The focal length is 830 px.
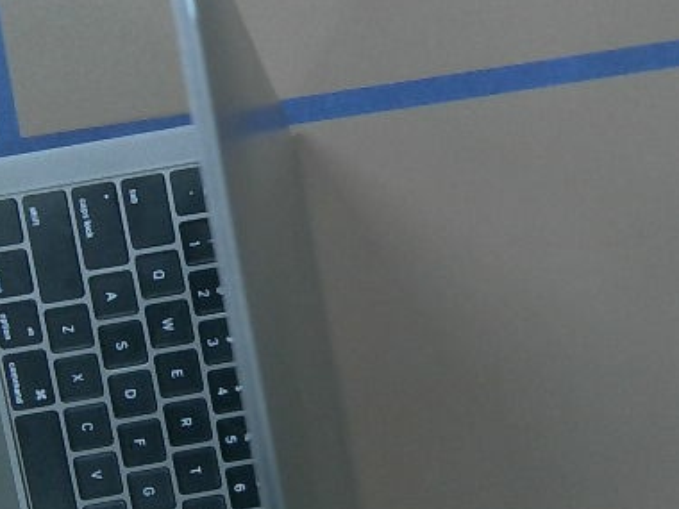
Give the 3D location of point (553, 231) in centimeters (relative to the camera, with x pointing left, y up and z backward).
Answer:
(-8.4, 0.9, -32.5)

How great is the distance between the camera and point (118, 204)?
1.046 ft

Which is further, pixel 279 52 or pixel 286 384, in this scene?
pixel 279 52

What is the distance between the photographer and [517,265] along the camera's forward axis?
325 mm

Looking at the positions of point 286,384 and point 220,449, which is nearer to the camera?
point 286,384

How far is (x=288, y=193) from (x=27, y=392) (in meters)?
0.142

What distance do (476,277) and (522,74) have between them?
8.0cm

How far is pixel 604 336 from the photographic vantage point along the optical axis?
32.4 centimetres

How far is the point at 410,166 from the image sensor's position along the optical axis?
1.071 feet

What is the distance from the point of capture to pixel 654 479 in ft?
1.059

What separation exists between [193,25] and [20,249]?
0.227 metres

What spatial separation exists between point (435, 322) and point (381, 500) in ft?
0.246

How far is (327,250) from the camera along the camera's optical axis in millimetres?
327

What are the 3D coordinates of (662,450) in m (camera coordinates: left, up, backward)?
(-0.129, -0.078, -0.323)

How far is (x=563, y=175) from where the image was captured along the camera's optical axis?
32.5 centimetres

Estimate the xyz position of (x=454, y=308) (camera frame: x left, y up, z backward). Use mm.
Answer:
(-45, -21, -326)

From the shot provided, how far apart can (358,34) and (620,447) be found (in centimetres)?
19.2

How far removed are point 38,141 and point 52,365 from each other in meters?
0.086

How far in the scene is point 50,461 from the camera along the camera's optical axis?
0.315m

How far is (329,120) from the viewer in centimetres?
32.8
